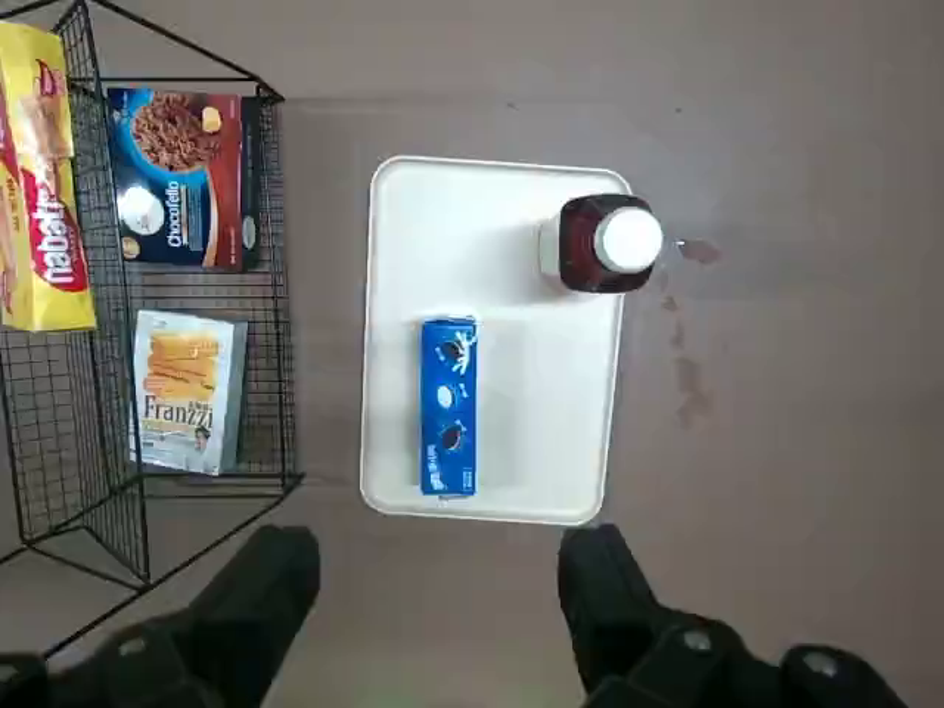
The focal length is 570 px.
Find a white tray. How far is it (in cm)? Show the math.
Location: (488, 236)
Edges: (480, 519), (501, 162)
Size in pixels = sqrt((501 - 480)**2 + (519 - 162)**2) = 358 px
True size ~ 38.1 cm
Distance = focal length * true size / size in pixels = 570 * 38.1 / 358 = 60.7 cm
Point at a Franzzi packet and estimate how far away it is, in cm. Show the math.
Location: (183, 393)
Edges: (181, 470), (192, 316)
Size in pixels = sqrt((192 - 181)**2 + (470 - 316)**2) = 154 px
True size ~ 15.9 cm
Distance = focal length * true size / size in pixels = 570 * 15.9 / 154 = 58.9 cm
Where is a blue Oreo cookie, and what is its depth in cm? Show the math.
Location: (449, 407)
Edges: (449, 319), (449, 496)
Size in pixels = 496 - 319 = 177 px
True size ~ 17.5 cm
Distance = focal length * true size / size in pixels = 570 * 17.5 / 177 = 56.4 cm
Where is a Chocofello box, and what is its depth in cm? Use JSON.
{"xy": [183, 177], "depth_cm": 52.5}
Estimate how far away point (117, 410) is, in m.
0.620
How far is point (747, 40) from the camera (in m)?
0.557
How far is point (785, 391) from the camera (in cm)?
61.1
